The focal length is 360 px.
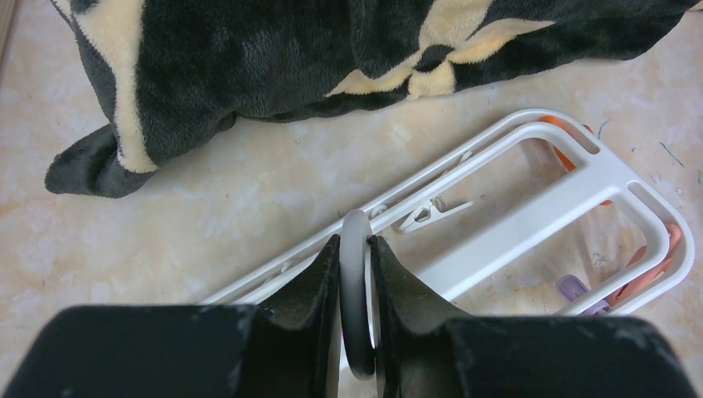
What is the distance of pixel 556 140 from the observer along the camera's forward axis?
236 mm

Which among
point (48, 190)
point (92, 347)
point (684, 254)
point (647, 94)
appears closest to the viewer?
point (92, 347)

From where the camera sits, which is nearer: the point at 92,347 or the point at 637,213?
the point at 92,347

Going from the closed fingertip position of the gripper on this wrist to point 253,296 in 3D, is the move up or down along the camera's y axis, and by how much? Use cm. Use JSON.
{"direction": "down", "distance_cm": 4.7}

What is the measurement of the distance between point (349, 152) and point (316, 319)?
0.20 m

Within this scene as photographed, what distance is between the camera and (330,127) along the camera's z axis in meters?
0.26

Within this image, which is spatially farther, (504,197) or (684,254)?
(504,197)

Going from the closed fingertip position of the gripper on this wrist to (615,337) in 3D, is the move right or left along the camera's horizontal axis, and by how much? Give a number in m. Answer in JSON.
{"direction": "right", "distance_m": 0.023}

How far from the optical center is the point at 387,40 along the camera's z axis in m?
0.17

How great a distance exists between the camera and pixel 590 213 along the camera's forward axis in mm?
260

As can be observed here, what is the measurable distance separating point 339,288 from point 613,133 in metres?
0.27

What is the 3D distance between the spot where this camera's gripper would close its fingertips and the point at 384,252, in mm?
28

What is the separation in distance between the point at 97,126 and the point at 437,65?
24.6 centimetres

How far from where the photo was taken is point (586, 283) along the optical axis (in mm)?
253

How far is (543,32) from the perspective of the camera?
22.6 centimetres

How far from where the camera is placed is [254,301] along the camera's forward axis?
0.804 ft

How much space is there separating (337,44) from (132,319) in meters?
0.16

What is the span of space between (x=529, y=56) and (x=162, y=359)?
0.27 metres

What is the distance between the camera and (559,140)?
0.766ft

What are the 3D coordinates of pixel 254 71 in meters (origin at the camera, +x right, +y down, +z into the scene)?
(-0.042, -0.052, 0.147)

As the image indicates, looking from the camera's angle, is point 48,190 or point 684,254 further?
point 48,190

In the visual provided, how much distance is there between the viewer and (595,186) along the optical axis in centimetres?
21.5

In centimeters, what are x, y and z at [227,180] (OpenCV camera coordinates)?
(-9.3, -1.3, 25.7)

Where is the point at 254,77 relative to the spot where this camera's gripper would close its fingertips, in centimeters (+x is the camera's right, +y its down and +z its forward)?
(-4.3, -7.0, 0.0)

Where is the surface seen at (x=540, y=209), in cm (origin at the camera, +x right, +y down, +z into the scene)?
(11.0, 0.6, 21.4)

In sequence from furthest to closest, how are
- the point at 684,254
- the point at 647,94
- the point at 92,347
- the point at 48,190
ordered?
the point at 647,94 > the point at 48,190 > the point at 684,254 > the point at 92,347

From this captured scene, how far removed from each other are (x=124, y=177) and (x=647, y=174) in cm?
34.5
